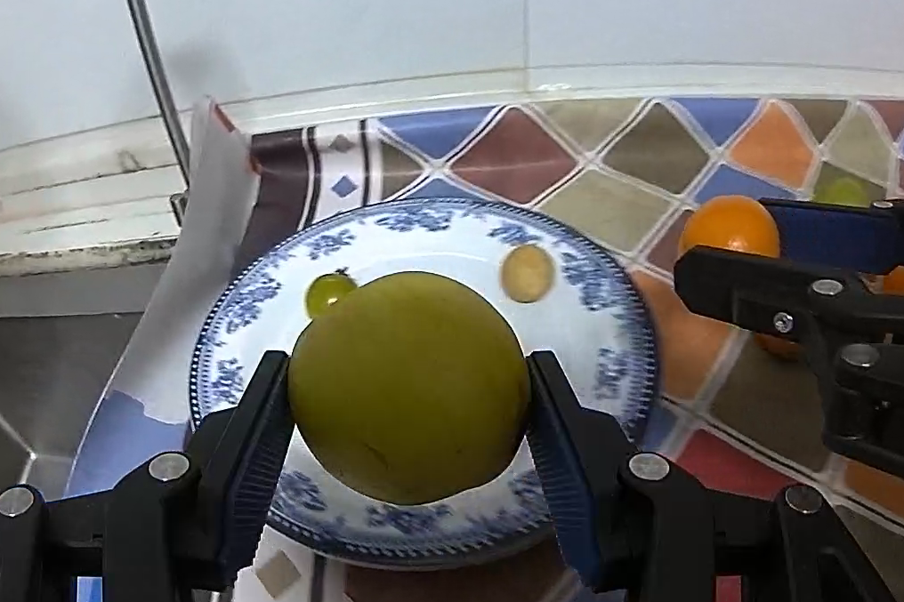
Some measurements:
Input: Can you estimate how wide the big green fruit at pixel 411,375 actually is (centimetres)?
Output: 4.8 cm
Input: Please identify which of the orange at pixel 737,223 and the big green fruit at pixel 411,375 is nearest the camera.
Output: the big green fruit
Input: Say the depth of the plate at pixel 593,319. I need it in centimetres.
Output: 25.2 cm
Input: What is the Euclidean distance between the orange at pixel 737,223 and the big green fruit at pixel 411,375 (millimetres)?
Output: 103 mm
